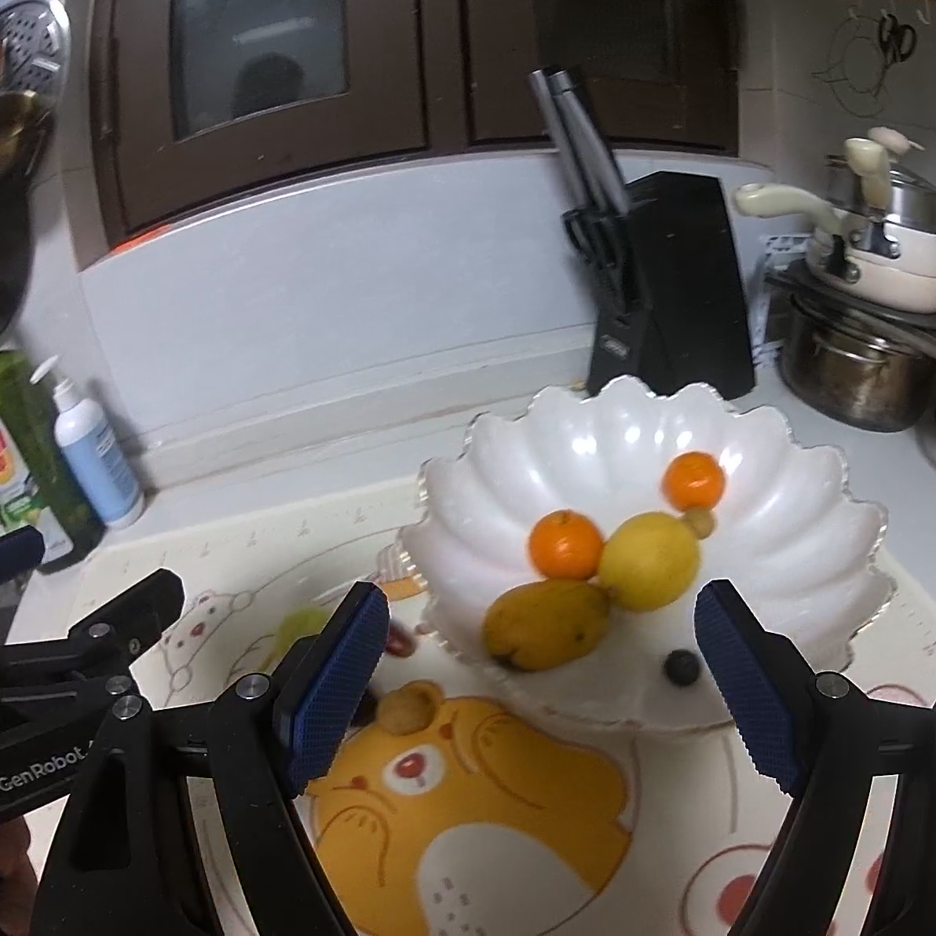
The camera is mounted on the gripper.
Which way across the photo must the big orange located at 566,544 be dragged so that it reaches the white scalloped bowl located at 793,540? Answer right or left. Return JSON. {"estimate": "right"}
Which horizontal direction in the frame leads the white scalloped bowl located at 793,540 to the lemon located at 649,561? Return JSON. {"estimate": "left"}
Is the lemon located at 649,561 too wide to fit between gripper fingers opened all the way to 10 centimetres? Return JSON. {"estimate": false}
